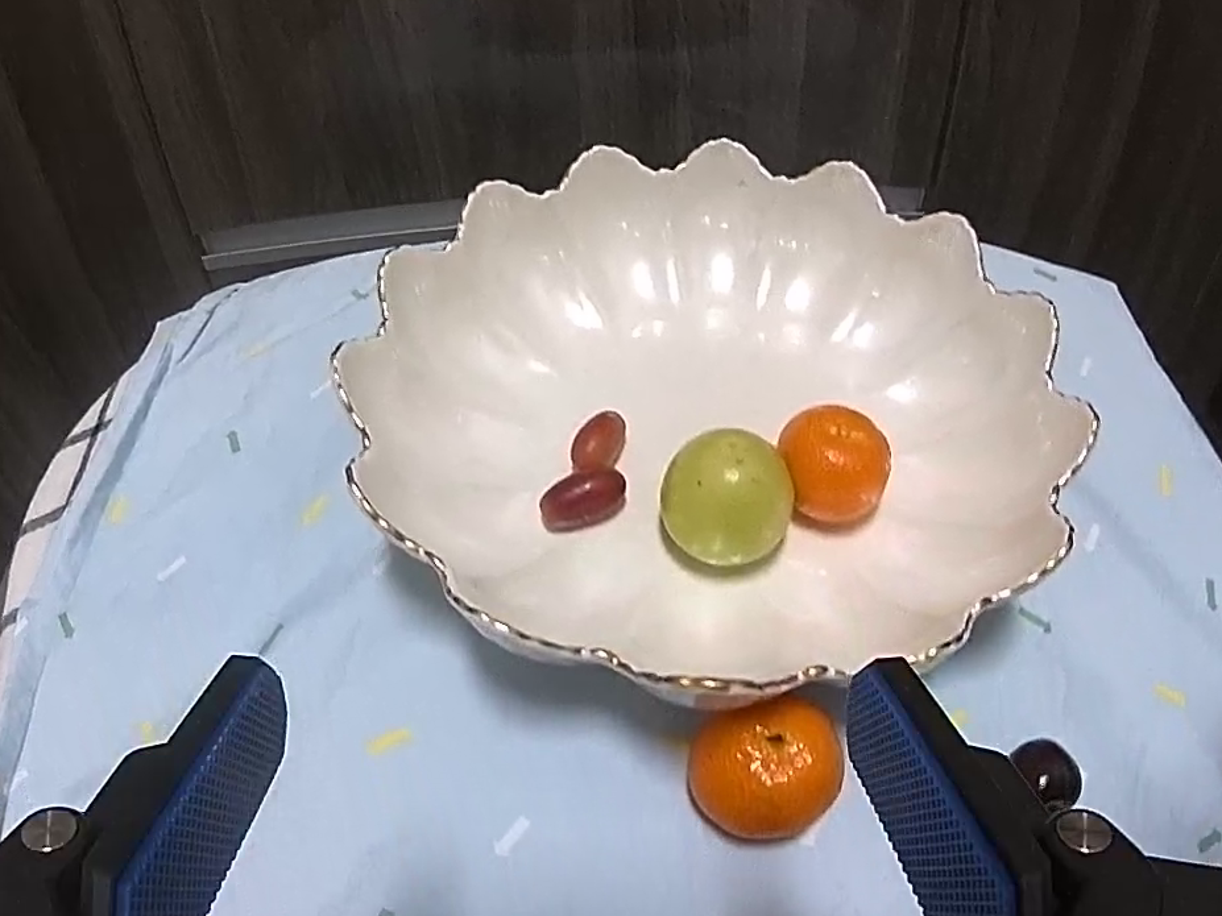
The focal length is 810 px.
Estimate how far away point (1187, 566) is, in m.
0.273
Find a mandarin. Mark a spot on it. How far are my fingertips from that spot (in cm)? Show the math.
Where the fingertips would meet: at (563, 662), depth ≈ 13.1 cm
Mandarin: at (833, 464), depth ≈ 28.7 cm
Ahead = object depth − fingertip depth = 28.7 − 13.1 = 15.6 cm
Right of the fingertips ≈ 9.9 cm
Down from the fingertips ≈ -3.0 cm
Distance = √(ahead² + right² + down²) = √(15.6² + 9.9² + (-3.0)²) = 18.7 cm
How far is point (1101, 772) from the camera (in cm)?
22.6
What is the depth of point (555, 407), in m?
0.359
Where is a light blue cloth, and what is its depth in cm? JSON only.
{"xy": [339, 820], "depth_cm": 24.1}
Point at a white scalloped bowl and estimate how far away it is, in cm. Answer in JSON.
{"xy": [642, 293], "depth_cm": 38.9}
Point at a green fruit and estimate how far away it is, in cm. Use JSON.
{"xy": [724, 497], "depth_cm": 27.3}
